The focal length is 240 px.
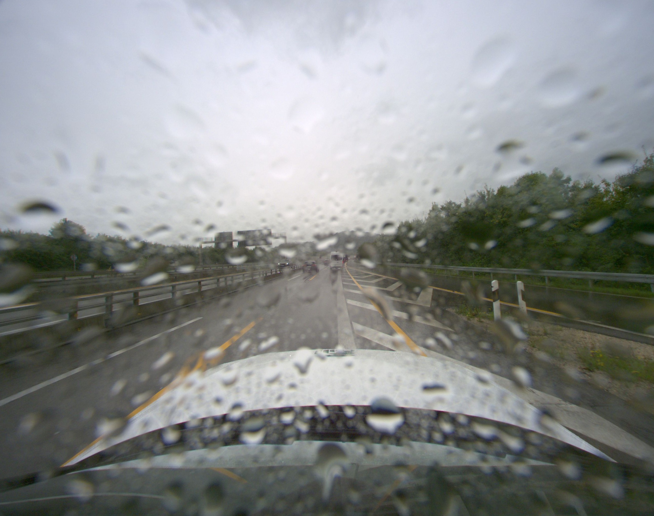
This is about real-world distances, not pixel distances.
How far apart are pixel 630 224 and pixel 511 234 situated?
22.7 feet

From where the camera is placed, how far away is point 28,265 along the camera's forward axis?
3035 centimetres

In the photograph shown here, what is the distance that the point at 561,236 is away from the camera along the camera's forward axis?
15.9m

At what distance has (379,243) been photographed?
66.6 meters

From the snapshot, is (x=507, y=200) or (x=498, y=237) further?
(x=498, y=237)

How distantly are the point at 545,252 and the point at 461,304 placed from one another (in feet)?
43.9

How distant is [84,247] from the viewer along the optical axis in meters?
38.1

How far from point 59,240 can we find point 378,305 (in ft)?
162

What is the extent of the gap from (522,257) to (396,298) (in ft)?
50.7

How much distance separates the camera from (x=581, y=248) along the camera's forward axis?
14.1 metres

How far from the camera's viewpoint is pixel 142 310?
6.48m

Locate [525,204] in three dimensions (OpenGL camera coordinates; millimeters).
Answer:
(15285, 4026, -19321)

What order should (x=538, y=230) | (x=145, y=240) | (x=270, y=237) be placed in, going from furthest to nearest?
(x=270, y=237)
(x=145, y=240)
(x=538, y=230)

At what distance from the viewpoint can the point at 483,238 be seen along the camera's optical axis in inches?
887

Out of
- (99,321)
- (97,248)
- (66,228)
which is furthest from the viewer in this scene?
(97,248)

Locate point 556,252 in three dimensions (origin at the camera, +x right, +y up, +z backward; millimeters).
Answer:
(14307, 254, -15577)

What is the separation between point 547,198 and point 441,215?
1119 cm

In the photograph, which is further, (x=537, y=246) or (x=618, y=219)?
(x=537, y=246)

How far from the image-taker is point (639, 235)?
39.1 feet

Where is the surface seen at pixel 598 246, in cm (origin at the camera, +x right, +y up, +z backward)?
(1469, 53, -1349)

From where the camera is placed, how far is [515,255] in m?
18.5

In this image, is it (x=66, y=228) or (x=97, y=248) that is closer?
(x=66, y=228)

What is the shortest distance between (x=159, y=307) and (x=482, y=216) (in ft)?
83.2
